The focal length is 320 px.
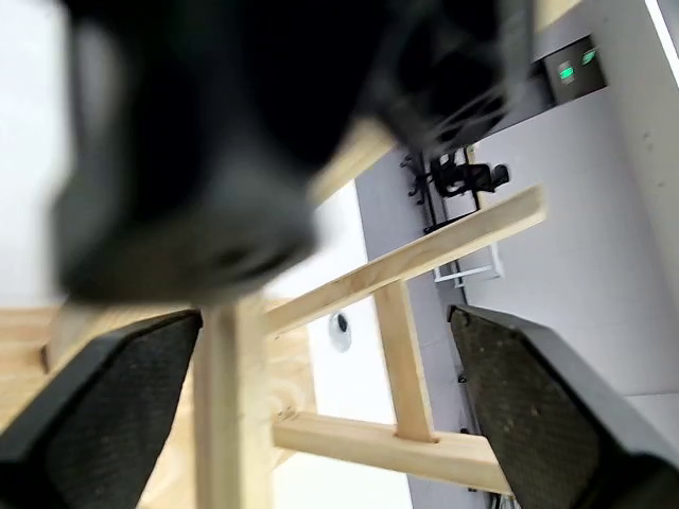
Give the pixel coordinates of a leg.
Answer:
(229, 423)

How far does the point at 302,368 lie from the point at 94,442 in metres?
0.275

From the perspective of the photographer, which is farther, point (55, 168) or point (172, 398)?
point (55, 168)

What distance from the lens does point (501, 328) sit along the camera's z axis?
0.073m

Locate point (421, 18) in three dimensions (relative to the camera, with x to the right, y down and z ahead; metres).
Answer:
(0.017, -0.052, 0.064)

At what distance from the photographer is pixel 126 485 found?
65 millimetres

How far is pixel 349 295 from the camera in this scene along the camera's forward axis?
0.217m

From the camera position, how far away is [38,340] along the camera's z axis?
0.543 ft

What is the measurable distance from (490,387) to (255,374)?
0.067 m

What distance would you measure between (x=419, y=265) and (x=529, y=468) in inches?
5.46

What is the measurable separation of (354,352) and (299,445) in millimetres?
183

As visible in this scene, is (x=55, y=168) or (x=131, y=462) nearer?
(x=131, y=462)

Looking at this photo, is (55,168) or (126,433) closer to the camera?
(126,433)

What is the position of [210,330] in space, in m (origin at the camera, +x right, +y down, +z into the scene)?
(-0.038, 0.015, 0.100)

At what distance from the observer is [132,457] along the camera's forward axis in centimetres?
6.7

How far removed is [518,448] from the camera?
0.068 m

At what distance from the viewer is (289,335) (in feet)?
1.042

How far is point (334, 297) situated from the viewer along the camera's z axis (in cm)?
22.2
